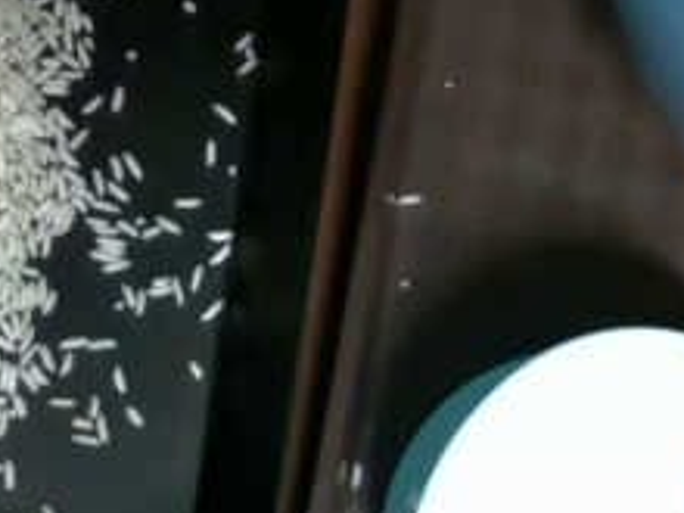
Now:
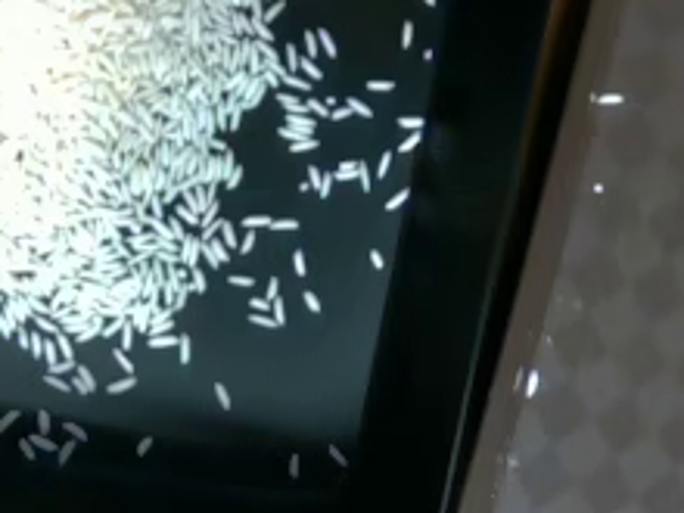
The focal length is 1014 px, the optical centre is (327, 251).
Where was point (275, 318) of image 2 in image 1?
[98, 436]
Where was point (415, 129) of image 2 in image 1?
[224, 242]
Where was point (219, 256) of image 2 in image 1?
[38, 380]
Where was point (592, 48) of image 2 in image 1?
[386, 151]
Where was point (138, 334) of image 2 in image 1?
out of view
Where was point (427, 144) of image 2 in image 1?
[237, 256]
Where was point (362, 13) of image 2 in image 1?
[165, 136]
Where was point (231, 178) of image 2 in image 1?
[46, 303]
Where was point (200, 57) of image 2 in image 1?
[7, 189]
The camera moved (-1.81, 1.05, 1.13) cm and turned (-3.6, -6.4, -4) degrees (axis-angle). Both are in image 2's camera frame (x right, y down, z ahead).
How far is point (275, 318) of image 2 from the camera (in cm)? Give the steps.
In image 1: (98, 436)
Lens distortion: small
Corrected for the turn = (98, 436) rotated by (3.6, 6.4, 4) degrees = (206, 356)
Shift in x = 206 - 275 = -69 px
Pixels from centre = 206 - 327 = -121 px
Depth = (focal length * move right - pixels from centre * move ahead) / shift = (1014 * (-1.81) - (-121) * 1.13) / (-69) = (-1835.34 - (-136.73)) / (-69) = -1698.61 / (-69) = 24.6 cm
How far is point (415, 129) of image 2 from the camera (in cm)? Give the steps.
In image 1: (224, 242)
Lens distortion: small
Corrected for the turn = (224, 242) rotated by (3.6, 6.4, 4) degrees = (341, 175)
Shift in x = 341 - 415 = -74 px
Pixels from centre = 341 - 327 = 14 px
Depth = (focal length * move right - pixels from centre * move ahead) / shift = (1014 * (-1.81) - 14 * 1.13) / (-74) = (-1835.34 - 15.82) / (-74) = -1851.16 / (-74) = 25.0 cm
